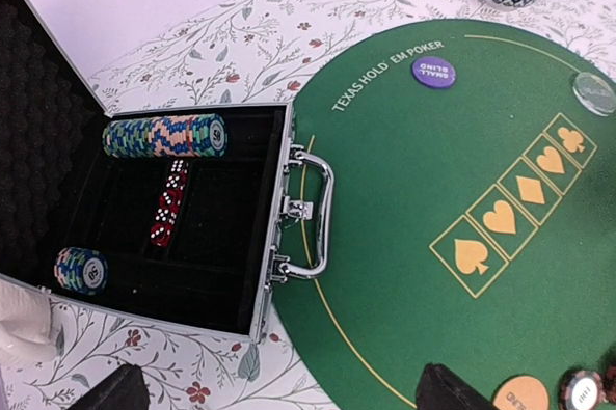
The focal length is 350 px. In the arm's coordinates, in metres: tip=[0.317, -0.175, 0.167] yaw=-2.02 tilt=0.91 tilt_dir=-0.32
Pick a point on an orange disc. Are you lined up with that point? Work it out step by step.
Orange disc: pixel (523, 399)
Spot straight below the gripper: (318, 375)
Error right in the image ≈ 0.153 m
Error up in the image ≈ -0.036 m
Image right, in the arm's axes = (cos(yaw), sin(yaw)) = (cos(-2.02), sin(-2.02)) = (-0.434, -0.901)
Image up, in the arm's axes = (-sin(yaw), cos(yaw)) = (0.901, -0.434)
Move = error right × image right + error up × image up = 0.153 × (-0.434, -0.901) + (-0.036) × (0.901, -0.434) = (-0.099, -0.122) m
Target = tip + move = (0.317, -0.175) + (-0.099, -0.122) = (0.218, -0.297) m
Length of the move = √((-0.099)² + (-0.122)²) = 0.157 m
Lined up (within 0.02 m)? 0.157 ≥ 0.02, so no
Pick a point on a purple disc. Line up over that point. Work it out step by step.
Purple disc: pixel (432, 72)
Spot straight below the gripper: (318, 375)
Error right in the image ≈ 0.134 m
Error up in the image ≈ 0.277 m
Image right, in the arm's axes = (cos(yaw), sin(yaw)) = (cos(-2.02), sin(-2.02)) = (-0.434, -0.901)
Image up, in the arm's axes = (-sin(yaw), cos(yaw)) = (0.901, -0.434)
Move = error right × image right + error up × image up = 0.134 × (-0.434, -0.901) + 0.277 × (0.901, -0.434) = (0.191, -0.241) m
Target = tip + move = (0.317, -0.175) + (0.191, -0.241) = (0.508, -0.416) m
Length of the move = √(0.191² + (-0.241)²) = 0.308 m
Already lined up (within 0.02 m)? 0.308 ≥ 0.02, so no
